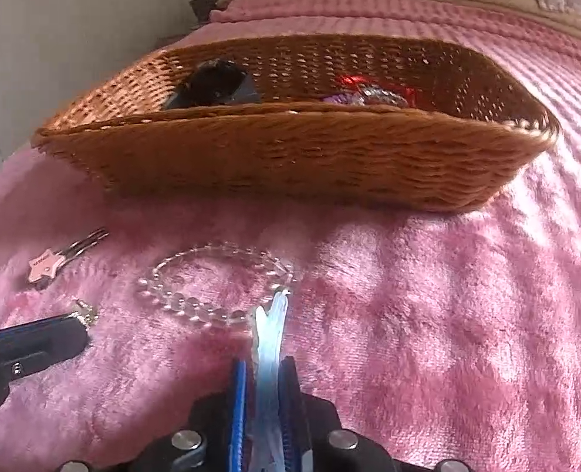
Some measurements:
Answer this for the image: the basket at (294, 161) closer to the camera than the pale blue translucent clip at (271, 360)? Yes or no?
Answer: no
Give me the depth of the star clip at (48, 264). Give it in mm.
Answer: 163
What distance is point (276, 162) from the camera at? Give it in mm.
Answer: 163
